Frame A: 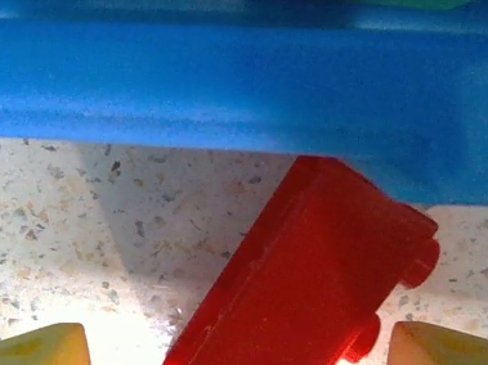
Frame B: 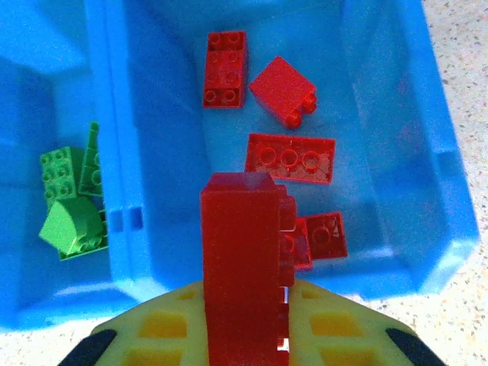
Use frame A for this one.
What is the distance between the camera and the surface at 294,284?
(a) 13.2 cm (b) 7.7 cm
b
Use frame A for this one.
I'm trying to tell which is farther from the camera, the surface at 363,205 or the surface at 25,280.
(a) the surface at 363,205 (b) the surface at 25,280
b
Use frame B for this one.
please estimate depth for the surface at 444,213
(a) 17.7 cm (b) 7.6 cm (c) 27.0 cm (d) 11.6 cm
d
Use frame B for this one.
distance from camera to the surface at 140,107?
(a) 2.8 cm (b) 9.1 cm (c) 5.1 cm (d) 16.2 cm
d
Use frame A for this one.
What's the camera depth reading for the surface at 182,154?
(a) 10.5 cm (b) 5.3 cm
a
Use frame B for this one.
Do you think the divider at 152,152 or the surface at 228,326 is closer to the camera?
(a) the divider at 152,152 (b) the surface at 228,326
b
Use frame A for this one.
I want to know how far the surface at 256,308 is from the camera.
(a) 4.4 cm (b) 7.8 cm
b
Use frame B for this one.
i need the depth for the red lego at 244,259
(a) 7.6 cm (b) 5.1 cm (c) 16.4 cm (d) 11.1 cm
a
